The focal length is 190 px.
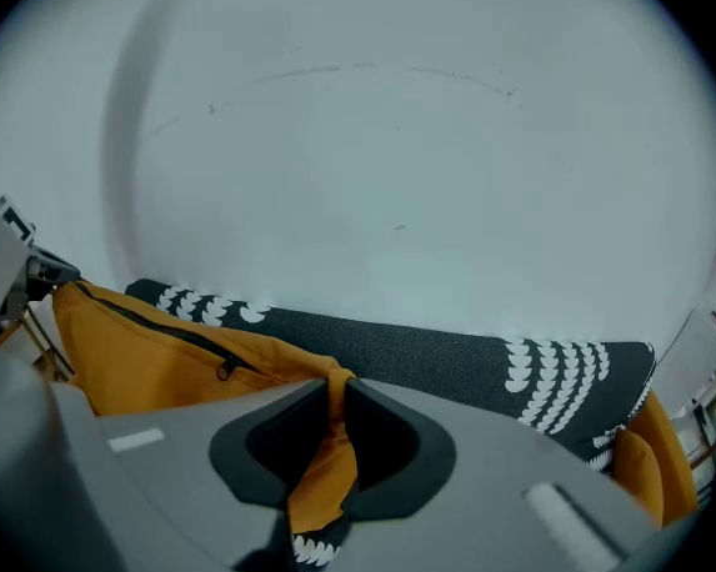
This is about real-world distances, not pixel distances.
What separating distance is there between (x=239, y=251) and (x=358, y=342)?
200 millimetres

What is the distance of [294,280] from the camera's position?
235 millimetres

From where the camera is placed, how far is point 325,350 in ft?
0.746

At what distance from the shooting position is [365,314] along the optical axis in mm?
245

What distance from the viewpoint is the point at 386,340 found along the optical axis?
231 millimetres

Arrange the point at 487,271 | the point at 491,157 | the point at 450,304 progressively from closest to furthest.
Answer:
1. the point at 491,157
2. the point at 487,271
3. the point at 450,304

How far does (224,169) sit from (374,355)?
0.970 feet

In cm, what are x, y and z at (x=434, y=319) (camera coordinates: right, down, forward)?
(9.9, 4.3, 23.7)

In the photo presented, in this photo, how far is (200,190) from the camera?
0.189 meters

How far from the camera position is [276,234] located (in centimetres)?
20.9

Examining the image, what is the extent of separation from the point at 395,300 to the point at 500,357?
167mm

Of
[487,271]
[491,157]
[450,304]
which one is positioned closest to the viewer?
[491,157]

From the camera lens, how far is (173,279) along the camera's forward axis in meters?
0.266

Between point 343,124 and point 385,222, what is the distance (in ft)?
0.354

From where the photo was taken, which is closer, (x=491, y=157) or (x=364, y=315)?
(x=491, y=157)

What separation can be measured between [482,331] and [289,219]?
29.2 centimetres

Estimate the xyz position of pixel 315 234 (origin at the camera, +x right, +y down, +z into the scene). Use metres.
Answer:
(-0.047, -0.059, 0.205)

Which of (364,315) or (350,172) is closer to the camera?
(350,172)

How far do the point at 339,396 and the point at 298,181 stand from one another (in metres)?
0.200

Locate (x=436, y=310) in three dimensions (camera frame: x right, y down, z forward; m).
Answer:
(0.100, 0.031, 0.231)

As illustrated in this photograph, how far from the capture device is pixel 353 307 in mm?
243

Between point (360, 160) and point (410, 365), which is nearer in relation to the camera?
point (360, 160)

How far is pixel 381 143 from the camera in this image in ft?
0.508
